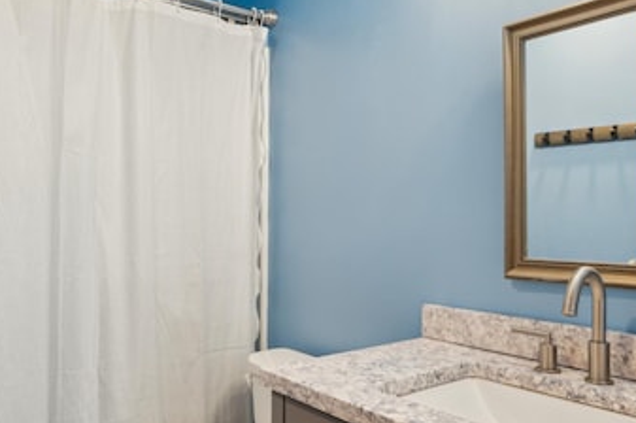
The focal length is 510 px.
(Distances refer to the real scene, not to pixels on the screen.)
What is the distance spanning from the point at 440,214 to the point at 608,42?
532mm

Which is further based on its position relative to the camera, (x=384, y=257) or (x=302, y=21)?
(x=302, y=21)

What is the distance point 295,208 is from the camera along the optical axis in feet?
6.18

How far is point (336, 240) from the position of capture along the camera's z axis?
1718 millimetres

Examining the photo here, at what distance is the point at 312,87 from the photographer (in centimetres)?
183

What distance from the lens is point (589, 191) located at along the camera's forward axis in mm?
1199

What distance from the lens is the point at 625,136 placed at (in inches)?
45.1

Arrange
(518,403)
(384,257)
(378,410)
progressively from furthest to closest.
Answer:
(384,257), (518,403), (378,410)

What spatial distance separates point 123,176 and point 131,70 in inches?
13.7

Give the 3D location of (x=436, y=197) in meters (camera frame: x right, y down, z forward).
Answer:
(0.32, -0.04, 1.45)

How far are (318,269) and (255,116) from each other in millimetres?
641

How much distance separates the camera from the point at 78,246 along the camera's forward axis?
58.9 inches

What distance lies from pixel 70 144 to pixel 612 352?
1.48m

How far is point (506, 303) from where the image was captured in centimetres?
130

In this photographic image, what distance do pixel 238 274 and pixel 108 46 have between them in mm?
895

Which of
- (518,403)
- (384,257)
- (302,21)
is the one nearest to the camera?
(518,403)

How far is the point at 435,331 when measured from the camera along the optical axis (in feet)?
4.64

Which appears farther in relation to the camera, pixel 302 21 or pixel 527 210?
pixel 302 21

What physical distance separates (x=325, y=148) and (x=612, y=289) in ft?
3.07

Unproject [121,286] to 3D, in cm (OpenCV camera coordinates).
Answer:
(-64, 24, 158)

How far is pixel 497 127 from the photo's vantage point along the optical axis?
4.40 ft

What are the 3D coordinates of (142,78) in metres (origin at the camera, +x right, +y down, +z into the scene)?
(-0.58, -0.44, 1.64)

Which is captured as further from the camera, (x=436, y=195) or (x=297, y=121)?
(x=297, y=121)
